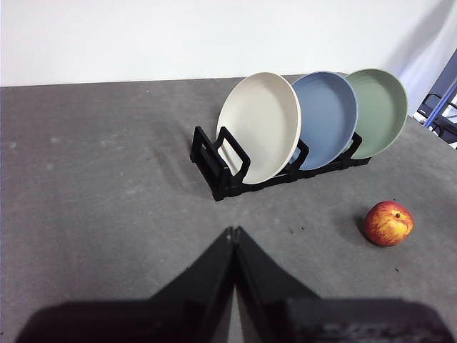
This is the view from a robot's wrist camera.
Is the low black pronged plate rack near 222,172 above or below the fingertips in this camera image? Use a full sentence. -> The low black pronged plate rack near 222,172 appears above the fingertips in the camera image.
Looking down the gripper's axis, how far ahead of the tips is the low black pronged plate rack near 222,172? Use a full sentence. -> Looking down the gripper's axis, the fingertips are behind the low black pronged plate rack near 222,172 by 0.382 m.
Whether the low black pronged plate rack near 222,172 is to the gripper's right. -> no
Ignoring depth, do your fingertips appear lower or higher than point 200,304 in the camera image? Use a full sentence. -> The fingertips are higher in the camera image.
